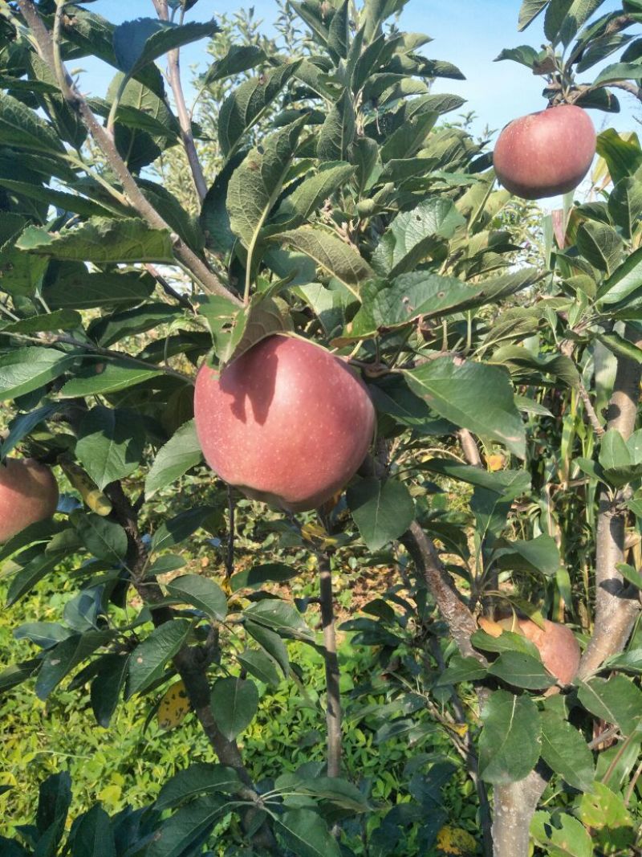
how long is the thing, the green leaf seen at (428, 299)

Somewhere around 9.4 centimetres.

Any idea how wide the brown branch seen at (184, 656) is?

Probably around 1.9 centimetres.

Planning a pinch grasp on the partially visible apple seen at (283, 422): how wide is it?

Something like 8.4 centimetres.

